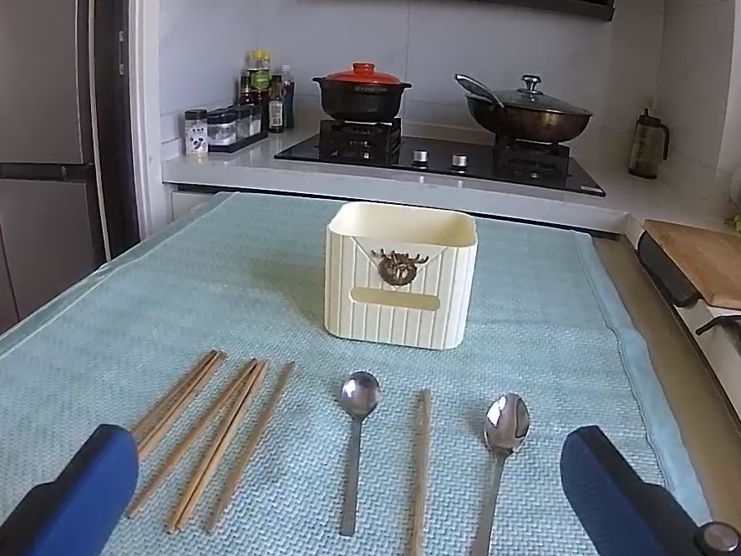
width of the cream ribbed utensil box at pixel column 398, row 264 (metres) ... 0.158
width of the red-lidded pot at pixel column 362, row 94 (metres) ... 0.208
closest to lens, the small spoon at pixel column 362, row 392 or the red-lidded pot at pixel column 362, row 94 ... small spoon
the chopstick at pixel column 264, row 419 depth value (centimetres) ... 45.0
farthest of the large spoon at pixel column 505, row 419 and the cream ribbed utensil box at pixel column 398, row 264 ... cream ribbed utensil box
